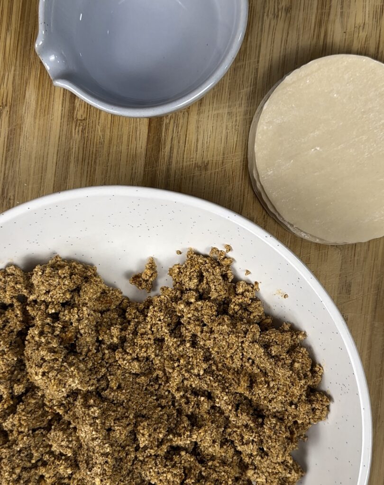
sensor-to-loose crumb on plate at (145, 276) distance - 0.310 metres
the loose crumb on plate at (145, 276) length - 0.016 metres
